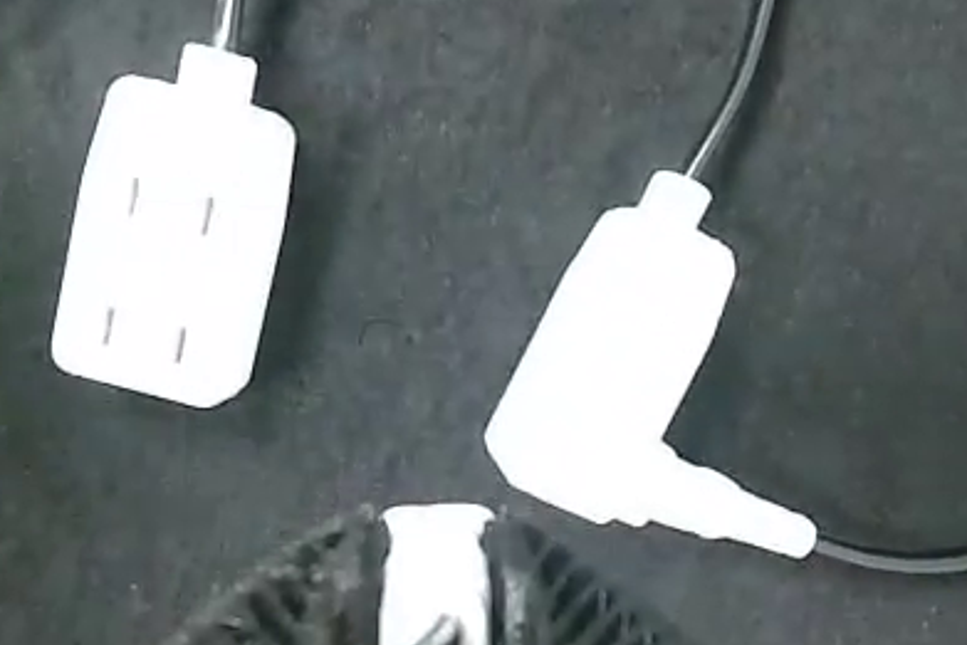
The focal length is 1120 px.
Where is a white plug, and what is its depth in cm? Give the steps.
Position in the image: (184, 193)
Edge pixels: (143, 390), (215, 49)
Size in pixels = √((215 − 143)² + (390 − 49)²) = 349 px
Real size ≈ 5.5 cm
Depth = focal length × real size / size in pixels = 1120 × 5.5 / 349 = 17.7 cm
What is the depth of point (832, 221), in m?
0.199
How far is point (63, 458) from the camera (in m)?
0.202
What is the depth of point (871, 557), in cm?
20.5
